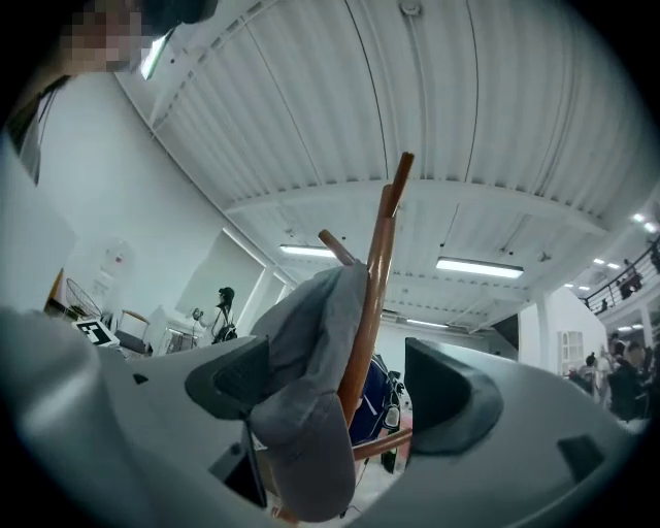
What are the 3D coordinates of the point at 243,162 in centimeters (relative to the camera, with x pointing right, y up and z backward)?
(-110.9, 127.5, -162.7)

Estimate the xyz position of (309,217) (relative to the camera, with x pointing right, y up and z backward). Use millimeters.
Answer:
(-311, 665, -2207)

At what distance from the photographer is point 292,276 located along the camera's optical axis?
440.5 centimetres

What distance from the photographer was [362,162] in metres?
1.294

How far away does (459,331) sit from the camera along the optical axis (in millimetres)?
3780

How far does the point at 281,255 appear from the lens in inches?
147.95

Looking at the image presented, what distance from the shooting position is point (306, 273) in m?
3.900

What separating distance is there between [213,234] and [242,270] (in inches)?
41.98

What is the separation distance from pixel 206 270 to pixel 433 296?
4.693 m

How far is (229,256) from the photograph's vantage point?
9.478 feet

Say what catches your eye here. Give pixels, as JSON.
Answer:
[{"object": "cap", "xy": [308, 413]}, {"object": "ribbed ceiling", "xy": [308, 112]}]

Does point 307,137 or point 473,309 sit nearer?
point 307,137

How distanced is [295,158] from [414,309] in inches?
171.23

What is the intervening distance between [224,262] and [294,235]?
1579 millimetres

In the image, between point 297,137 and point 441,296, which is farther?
point 441,296

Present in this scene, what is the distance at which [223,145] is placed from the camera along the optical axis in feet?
4.726

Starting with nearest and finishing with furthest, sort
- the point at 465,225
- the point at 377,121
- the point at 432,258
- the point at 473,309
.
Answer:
the point at 377,121, the point at 465,225, the point at 432,258, the point at 473,309

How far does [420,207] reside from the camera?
1.486 meters
